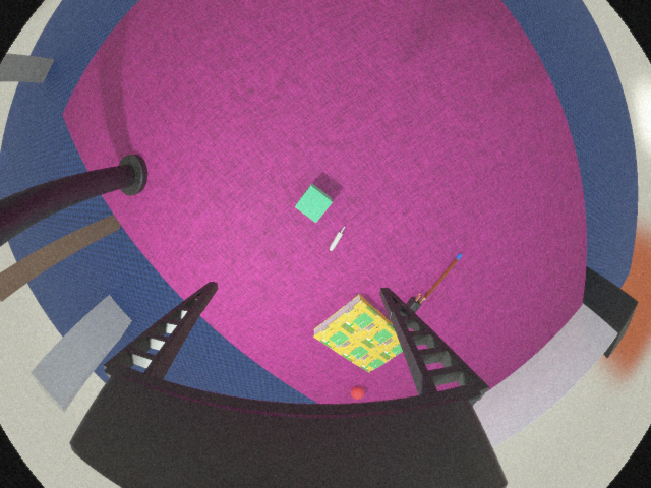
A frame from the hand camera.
<question>What's the range from the camera to the pencil near <442, 276> in meters?</question>
<answer>0.458 meters</answer>
<question>camera to the spot at pixel <192, 332> longer than camera to the spot at pixel <467, 327>? Return a boolean.</question>
<answer>true</answer>
<question>Checking: how far is the plug near <337, 239> from my camera right now in meters?</question>
<answer>0.421 meters</answer>
<question>Looking at this photo, what's the depth of the book near <360, 334> in meters?</question>
<answer>0.485 meters</answer>
